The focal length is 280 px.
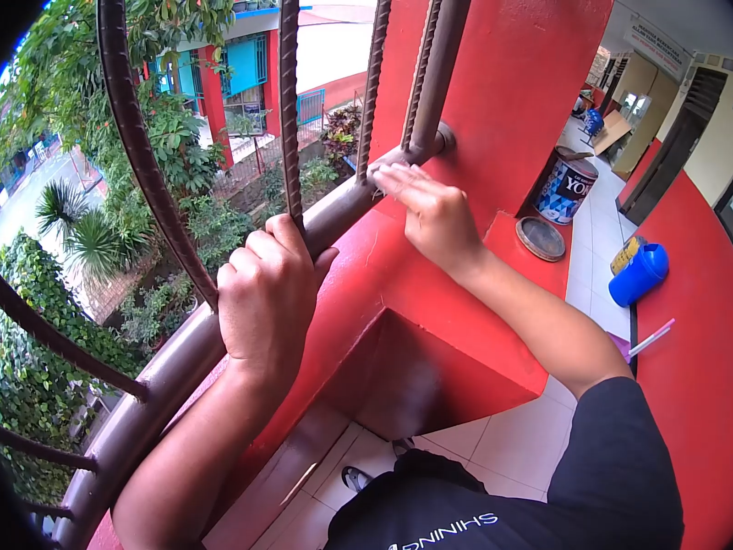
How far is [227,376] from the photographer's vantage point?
0.19m

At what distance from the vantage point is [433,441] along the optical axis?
1.28 metres

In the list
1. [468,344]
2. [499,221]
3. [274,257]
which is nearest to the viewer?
[274,257]

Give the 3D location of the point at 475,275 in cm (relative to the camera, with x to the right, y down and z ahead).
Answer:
(11.7, 0.1, 29.0)

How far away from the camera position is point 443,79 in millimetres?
290

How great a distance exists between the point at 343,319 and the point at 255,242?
135mm

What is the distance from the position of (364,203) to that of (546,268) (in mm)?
313

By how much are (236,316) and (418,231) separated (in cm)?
19.9

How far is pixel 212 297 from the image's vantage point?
186mm

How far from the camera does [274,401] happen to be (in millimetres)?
197

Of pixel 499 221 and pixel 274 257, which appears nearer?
pixel 274 257

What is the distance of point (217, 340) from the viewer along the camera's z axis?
199 millimetres

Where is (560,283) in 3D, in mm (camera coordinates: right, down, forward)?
(304, 14, 368)

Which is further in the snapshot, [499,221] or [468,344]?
[499,221]

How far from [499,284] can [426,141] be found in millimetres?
233

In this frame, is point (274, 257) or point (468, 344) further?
point (468, 344)

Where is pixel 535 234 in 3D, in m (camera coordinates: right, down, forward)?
(0.295, -0.072, 0.426)

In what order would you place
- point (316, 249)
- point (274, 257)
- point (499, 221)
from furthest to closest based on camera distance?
1. point (499, 221)
2. point (316, 249)
3. point (274, 257)

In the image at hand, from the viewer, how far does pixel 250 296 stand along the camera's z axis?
0.19m

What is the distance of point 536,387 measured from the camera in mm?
273

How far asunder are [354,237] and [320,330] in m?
0.14

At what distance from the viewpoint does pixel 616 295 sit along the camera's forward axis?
1834 millimetres

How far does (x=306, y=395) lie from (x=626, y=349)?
2692mm
